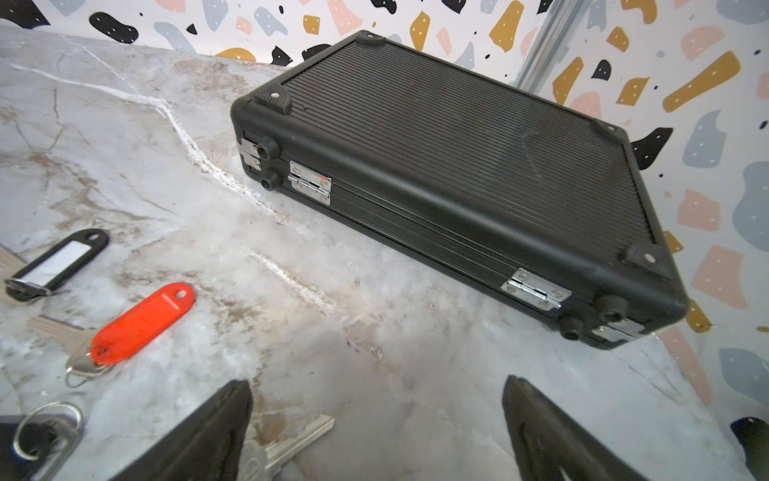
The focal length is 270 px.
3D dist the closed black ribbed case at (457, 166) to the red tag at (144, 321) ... 20.2cm
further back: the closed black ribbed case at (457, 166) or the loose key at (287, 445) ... the closed black ribbed case
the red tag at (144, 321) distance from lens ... 14.6cm
